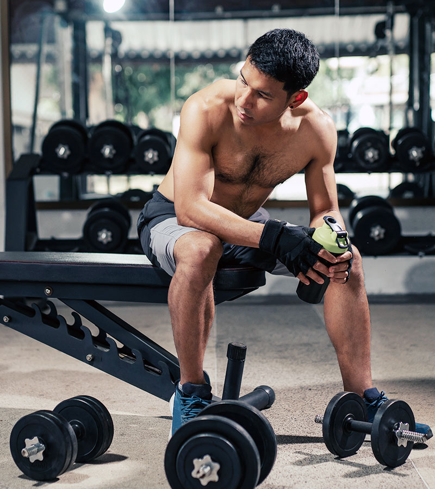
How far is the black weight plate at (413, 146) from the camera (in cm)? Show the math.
Edge pixels: (410, 127), (410, 171)
Physical size ≈ 26.1 cm
Apparent size = 171 − 127 = 44 px
Focal length ≈ 600 px
Depth = focal length × physical size ÷ apparent size = 600 × 26.1 ÷ 44 = 355.9 cm
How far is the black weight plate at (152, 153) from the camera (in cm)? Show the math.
Edge pixels: (152, 128), (152, 173)
Physical size ≈ 26.5 cm
Apparent size = 173 − 128 = 45 px
Depth = focal length × physical size ÷ apparent size = 600 × 26.5 ÷ 45 = 353.3 cm
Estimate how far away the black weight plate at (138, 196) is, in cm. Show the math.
Edge pixels: (121, 193), (151, 197)
Physical size ≈ 21.1 cm
Apparent size = √((151 − 121)² + (197 − 193)²) = 30 px
Depth = focal length × physical size ÷ apparent size = 600 × 21.1 ÷ 30 = 422.0 cm
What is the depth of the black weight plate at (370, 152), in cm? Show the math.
Edge pixels: (370, 128), (370, 170)
Physical size ≈ 25.4 cm
Apparent size = 170 − 128 = 42 px
Depth = focal length × physical size ÷ apparent size = 600 × 25.4 ÷ 42 = 362.9 cm
